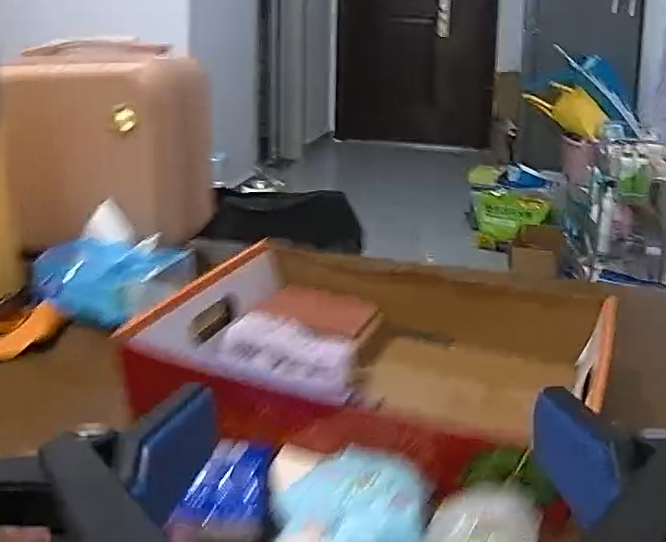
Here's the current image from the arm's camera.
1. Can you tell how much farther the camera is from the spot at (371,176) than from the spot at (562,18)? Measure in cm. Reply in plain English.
From the camera, the spot at (371,176) is more distant than the spot at (562,18) by 130cm.
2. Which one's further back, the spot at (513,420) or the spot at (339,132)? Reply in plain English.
Measured from the camera, the farther of the spot at (513,420) and the spot at (339,132) is the spot at (339,132).
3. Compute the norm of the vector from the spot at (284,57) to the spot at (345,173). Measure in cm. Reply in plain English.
The segment joining the spot at (284,57) and the spot at (345,173) has a length of 80cm.
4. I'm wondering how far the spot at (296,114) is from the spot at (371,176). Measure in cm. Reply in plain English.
The distance separating the spot at (371,176) and the spot at (296,114) is roughly 64cm.
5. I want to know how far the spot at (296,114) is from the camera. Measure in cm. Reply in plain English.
In camera coordinates, the spot at (296,114) has a depth of 426cm.
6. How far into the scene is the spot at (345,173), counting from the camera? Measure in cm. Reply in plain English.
The distance between the lens and the spot at (345,173) is 414cm.
